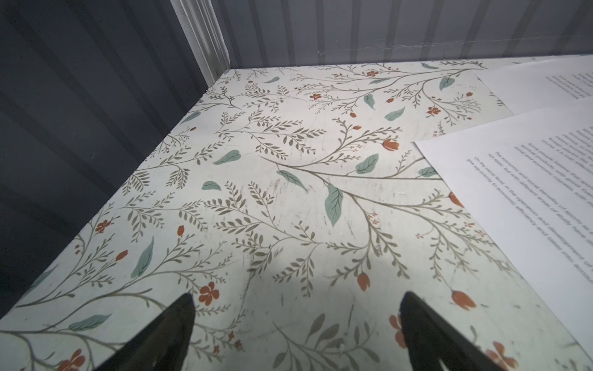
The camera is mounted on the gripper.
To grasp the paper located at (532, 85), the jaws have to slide right.
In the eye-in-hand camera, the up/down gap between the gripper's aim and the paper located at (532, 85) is 7.7 centimetres up.
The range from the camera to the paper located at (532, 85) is 23.4 centimetres.
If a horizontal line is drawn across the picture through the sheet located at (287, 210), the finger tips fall below it.
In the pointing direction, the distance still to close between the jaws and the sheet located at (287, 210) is 9.1 centimetres.
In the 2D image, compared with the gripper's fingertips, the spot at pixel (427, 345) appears lower.
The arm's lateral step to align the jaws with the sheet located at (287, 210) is 0.6 centimetres to the left.
